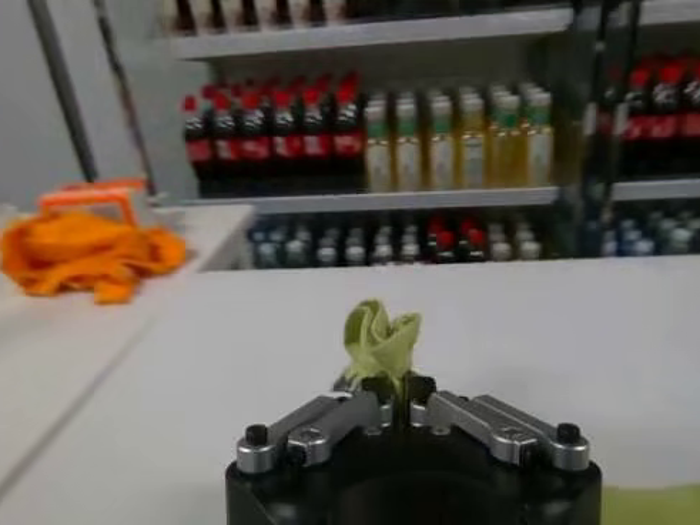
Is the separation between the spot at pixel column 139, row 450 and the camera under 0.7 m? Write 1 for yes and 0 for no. 1
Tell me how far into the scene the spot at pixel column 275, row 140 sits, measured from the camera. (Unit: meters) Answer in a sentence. Looking through the camera, the spot at pixel column 275, row 140 is about 1.085 m away.
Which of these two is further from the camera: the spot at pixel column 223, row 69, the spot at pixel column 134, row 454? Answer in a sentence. Out of the spot at pixel column 223, row 69 and the spot at pixel column 134, row 454, the one further from the camera is the spot at pixel column 223, row 69.
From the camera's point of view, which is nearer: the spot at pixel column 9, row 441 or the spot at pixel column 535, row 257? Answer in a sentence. Checking the spot at pixel column 9, row 441 against the spot at pixel column 535, row 257, the one with less depth is the spot at pixel column 9, row 441.
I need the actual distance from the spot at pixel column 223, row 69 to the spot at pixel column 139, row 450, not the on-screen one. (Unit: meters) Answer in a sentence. Taking depth into account, the spot at pixel column 223, row 69 and the spot at pixel column 139, row 450 are 1.195 m apart.
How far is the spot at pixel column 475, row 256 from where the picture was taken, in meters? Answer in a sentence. In camera coordinates, the spot at pixel column 475, row 256 has a depth of 1.123 m.
